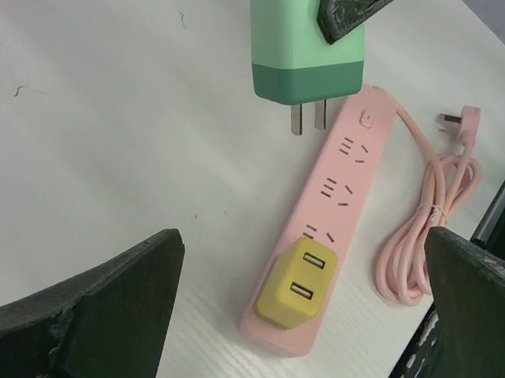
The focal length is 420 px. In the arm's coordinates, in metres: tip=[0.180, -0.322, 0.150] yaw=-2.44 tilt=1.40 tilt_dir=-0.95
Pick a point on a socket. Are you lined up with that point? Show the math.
Socket: at (324, 219)
Where the gripper would land if it went straight down: (213, 313)
Gap right in the image ~ 0.063 m
Gap up in the image ~ 0.062 m
Image right, in the arm's axes = (cos(yaw), sin(yaw)) = (cos(-2.44), sin(-2.44)) = (-0.764, -0.645)
Image up, in the arm's axes = (-sin(yaw), cos(yaw)) = (0.645, -0.764)
Move = gap right * image right + gap up * image up = 0.063 * (-0.764, -0.645) + 0.062 * (0.645, -0.764) = (-0.008, -0.088) m
New position = tip + move = (0.180, -0.322) + (-0.008, -0.088) = (0.172, -0.410) m
Distance to move = sqrt((-0.008)**2 + (-0.088)**2) = 0.088 m
Lined up (within 0.02 m)? 0.088 >= 0.02, so no
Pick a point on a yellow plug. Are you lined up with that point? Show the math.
Yellow plug: at (289, 300)
Where the gripper would land if it went straight down: (213, 313)
Gap right in the image ~ 0.022 m
Gap up in the image ~ -0.005 m (as if seen from straight overhead; perspective puts the point's pixel above the landing spot)
Image right, in the arm's axes = (cos(yaw), sin(yaw)) = (cos(-2.44), sin(-2.44)) = (-0.764, -0.645)
Image up, in the arm's axes = (-sin(yaw), cos(yaw)) = (0.645, -0.764)
Move = gap right * image right + gap up * image up = 0.022 * (-0.764, -0.645) + (-0.005) * (0.645, -0.764) = (-0.020, -0.010) m
New position = tip + move = (0.180, -0.322) + (-0.020, -0.010) = (0.160, -0.332) m
Distance to move = sqrt((-0.020)**2 + (-0.010)**2) = 0.022 m
Lined up (within 0.02 m)? 0.022 >= 0.02, so no
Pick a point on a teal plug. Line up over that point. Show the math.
Teal plug: at (307, 70)
Where the gripper would land if it went straight down: (213, 313)
Gap right in the image ~ -0.010 m (as if seen from straight overhead; perspective puts the point's pixel right of the landing spot)
Gap up in the image ~ 0.053 m
Image right, in the arm's axes = (cos(yaw), sin(yaw)) = (cos(-2.44), sin(-2.44)) = (-0.764, -0.645)
Image up, in the arm's axes = (-sin(yaw), cos(yaw)) = (0.645, -0.764)
Move = gap right * image right + gap up * image up = -0.010 * (-0.764, -0.645) + 0.053 * (0.645, -0.764) = (0.042, -0.034) m
New position = tip + move = (0.180, -0.322) + (0.042, -0.034) = (0.222, -0.356) m
Distance to move = sqrt(0.042**2 + (-0.034)**2) = 0.054 m
Already lined up (within 0.02 m)? 0.054 >= 0.02, so no
